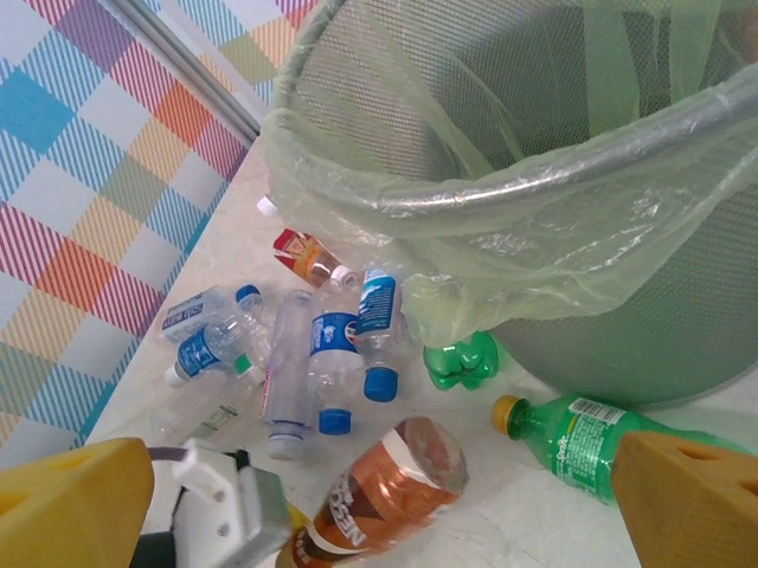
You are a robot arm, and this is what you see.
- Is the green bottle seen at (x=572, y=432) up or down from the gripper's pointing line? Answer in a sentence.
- Move down.
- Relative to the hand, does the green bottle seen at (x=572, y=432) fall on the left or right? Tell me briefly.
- From what I can see, right.
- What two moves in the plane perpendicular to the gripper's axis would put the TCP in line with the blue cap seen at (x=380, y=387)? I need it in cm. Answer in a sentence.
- Shift 0.4 cm right and 19.4 cm down.
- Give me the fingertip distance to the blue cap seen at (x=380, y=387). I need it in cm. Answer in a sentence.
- I estimate 32.9 cm.
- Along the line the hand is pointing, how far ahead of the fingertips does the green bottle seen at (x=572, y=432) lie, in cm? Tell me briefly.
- Estimated 15.8 cm.
